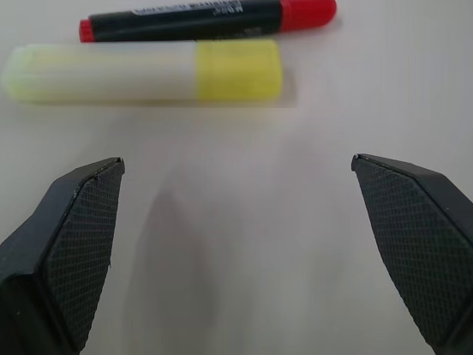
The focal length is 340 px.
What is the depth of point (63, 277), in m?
0.061
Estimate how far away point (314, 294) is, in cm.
10.9
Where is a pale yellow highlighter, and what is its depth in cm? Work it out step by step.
Pixel: (215, 71)
Endpoints: (3, 74), (281, 70)
Size in the image = sqrt((281 - 3)**2 + (74 - 70)**2) = 278 px
True size ~ 11.7 cm
Distance = focal length * true size / size in the image = 340 * 11.7 / 278 = 14.3 cm
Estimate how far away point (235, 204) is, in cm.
12.4
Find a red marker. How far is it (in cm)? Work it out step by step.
Pixel: (255, 16)
Endpoints: (80, 32), (335, 9)
Size in the image = sqrt((335 - 80)**2 + (32 - 9)**2) = 256 px
True size ~ 13.1 cm
Distance = focal length * true size / size in the image = 340 * 13.1 / 256 = 17.4 cm
